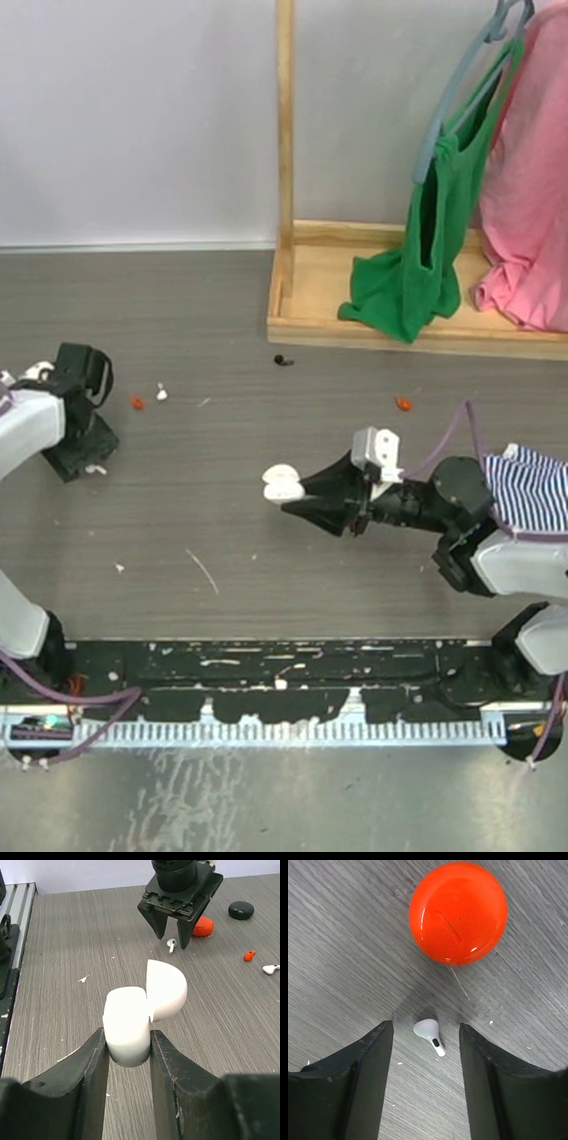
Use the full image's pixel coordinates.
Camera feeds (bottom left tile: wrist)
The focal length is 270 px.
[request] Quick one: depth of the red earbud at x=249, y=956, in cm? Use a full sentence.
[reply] The depth of the red earbud at x=249, y=956 is 43 centimetres.
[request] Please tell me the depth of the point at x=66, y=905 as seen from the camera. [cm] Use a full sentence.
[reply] The estimated depth of the point at x=66, y=905 from the camera is 58 centimetres.
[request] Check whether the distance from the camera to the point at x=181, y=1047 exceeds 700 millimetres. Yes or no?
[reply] No.
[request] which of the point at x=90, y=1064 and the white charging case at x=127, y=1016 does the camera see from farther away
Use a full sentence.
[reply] For the point at x=90, y=1064 versus the white charging case at x=127, y=1016, the deeper object is the white charging case at x=127, y=1016.
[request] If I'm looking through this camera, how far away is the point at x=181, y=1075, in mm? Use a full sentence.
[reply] From the lens, the point at x=181, y=1075 is about 82 millimetres away.
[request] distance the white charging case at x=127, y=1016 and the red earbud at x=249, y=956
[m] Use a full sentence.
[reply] The distance separating the white charging case at x=127, y=1016 and the red earbud at x=249, y=956 is roughly 0.37 metres.
